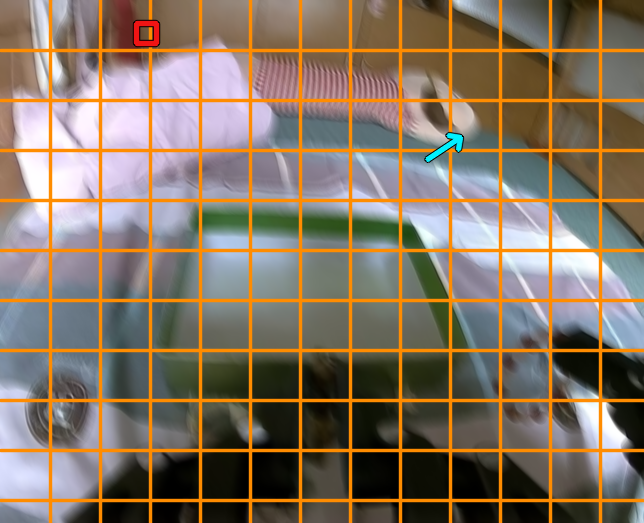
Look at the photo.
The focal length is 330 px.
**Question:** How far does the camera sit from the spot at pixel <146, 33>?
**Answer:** Looks like 32.8in.

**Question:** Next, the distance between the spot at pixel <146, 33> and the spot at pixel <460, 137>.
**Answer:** I'd say 48.0in.

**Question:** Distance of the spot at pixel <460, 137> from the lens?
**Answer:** That's 42.8in.

